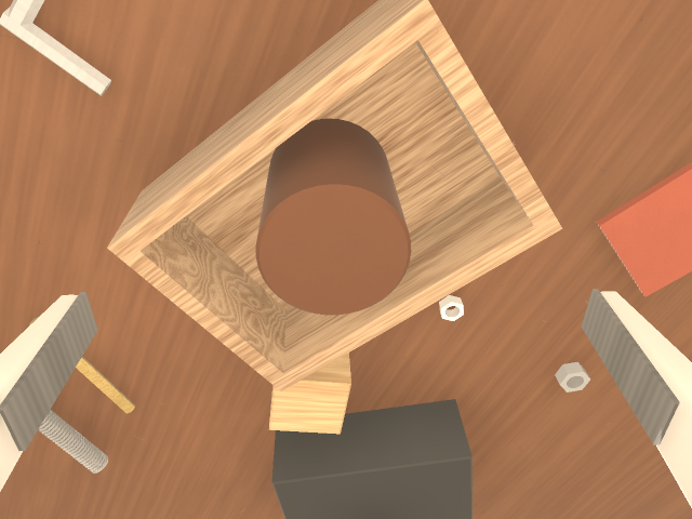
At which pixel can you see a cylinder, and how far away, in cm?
[332,221], 14.2 cm

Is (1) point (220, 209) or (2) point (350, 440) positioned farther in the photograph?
(2) point (350, 440)

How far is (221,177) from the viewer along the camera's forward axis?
152 millimetres

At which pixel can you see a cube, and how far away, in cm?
(314, 400), 21.7 cm

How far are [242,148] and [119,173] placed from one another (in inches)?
2.72

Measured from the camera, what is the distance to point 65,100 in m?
0.176

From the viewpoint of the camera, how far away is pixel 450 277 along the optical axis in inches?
6.91

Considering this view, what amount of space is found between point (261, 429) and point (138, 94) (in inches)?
6.84

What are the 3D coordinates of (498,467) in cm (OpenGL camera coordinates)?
(8.7, -11.8, -30.0)

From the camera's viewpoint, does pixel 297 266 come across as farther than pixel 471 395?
No

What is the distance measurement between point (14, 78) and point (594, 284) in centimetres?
23.4

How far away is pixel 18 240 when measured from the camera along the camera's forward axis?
0.671ft

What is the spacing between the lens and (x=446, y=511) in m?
0.260

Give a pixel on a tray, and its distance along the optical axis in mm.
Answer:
(418, 152), 190 mm

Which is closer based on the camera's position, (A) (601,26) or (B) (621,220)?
(A) (601,26)

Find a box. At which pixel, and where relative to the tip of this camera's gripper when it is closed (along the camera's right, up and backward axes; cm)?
(378,466), offset (1.6, -8.3, -12.4)

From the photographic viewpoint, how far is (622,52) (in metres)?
0.177

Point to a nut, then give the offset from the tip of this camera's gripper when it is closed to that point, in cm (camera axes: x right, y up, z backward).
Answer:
(452, 313), offset (4.8, -1.3, -11.6)

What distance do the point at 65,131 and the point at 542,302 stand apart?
0.201 m

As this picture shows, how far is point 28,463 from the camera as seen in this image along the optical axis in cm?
27.7

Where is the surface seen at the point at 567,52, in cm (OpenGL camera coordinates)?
(7.3, 6.9, -17.6)

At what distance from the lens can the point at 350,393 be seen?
0.261m

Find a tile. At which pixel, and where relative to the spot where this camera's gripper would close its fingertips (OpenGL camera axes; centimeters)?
(654,233), offset (12.6, 2.2, -9.7)
